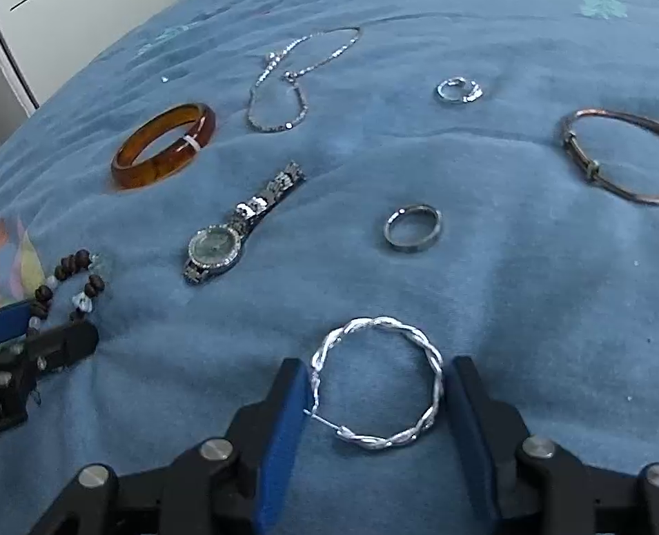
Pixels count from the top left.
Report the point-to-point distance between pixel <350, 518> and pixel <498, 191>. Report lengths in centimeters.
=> 12.2 cm
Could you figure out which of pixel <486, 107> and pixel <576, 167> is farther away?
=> Pixel <486, 107>
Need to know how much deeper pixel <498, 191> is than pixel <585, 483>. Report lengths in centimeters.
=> 8.8 cm
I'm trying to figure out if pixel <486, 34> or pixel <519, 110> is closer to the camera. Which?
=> Pixel <519, 110>
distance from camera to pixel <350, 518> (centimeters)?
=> 9.6 cm
